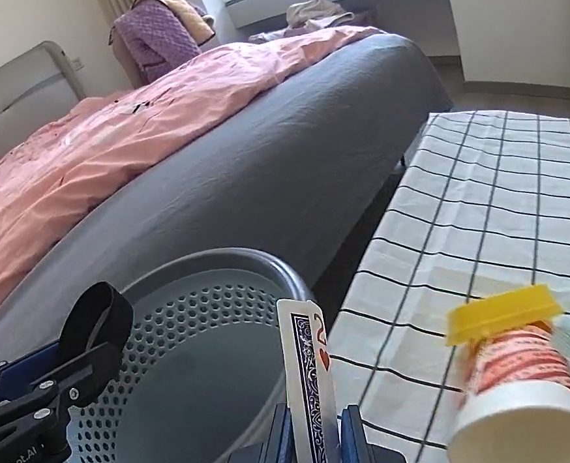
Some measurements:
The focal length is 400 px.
Input: camera to the point at (155,387) distance pls
Options: 0.412 m | 0.263 m | 0.168 m | 0.646 m
Output: 0.412 m
Input: Which is nearer to us in this shot, the point at (180,105) or the point at (303,418)?
Options: the point at (303,418) | the point at (180,105)
Output: the point at (303,418)
Input: What depth would a depth sensor at the camera report for the point at (500,278)?
Options: 0.266 m | 2.246 m | 1.103 m | 0.542 m
Output: 0.266 m
Input: Depth estimate for the point at (398,40), please.
Options: 1.512 m | 1.013 m | 0.679 m
Output: 1.013 m
Input: I want to know how far the point at (362,376) is from the camera.
Options: 0.349 m | 0.160 m | 0.237 m
Output: 0.237 m
Input: From where this photo was taken, how far away is the point at (306,119)?
Options: 0.972 m | 0.687 m | 1.374 m | 0.486 m
Output: 0.687 m
